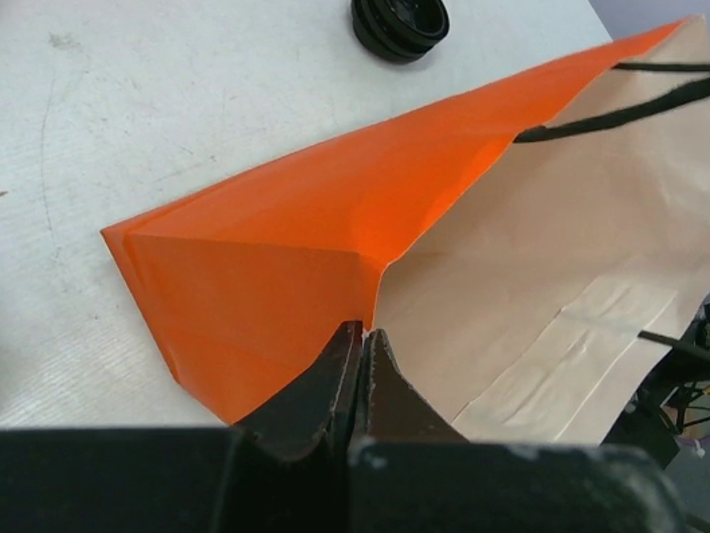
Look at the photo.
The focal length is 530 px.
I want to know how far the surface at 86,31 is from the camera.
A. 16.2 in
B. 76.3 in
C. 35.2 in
A

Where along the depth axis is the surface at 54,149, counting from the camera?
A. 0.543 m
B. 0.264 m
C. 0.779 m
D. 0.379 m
D

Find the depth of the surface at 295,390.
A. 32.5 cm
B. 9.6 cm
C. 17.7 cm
B

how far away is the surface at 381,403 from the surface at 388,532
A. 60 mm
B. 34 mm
A

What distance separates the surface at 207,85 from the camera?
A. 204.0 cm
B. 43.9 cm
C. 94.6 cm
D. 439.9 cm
B

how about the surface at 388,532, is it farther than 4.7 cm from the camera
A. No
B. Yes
A

